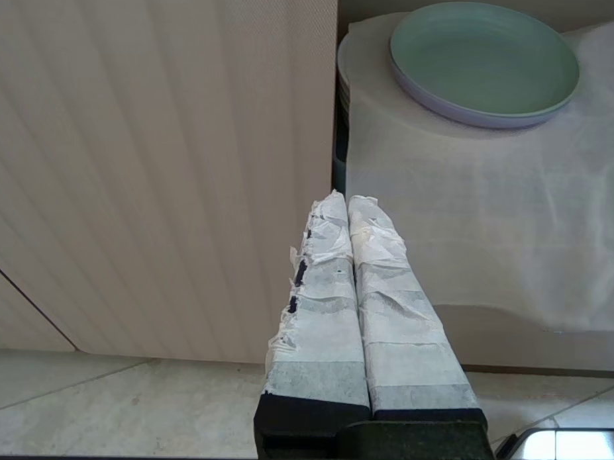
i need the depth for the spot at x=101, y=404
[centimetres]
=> 71.4
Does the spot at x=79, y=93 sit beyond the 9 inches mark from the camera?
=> Yep
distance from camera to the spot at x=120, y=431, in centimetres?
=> 68.6
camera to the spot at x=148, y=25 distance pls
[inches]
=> 10.8
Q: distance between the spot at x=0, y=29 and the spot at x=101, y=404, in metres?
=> 0.622
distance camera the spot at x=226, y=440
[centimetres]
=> 67.7
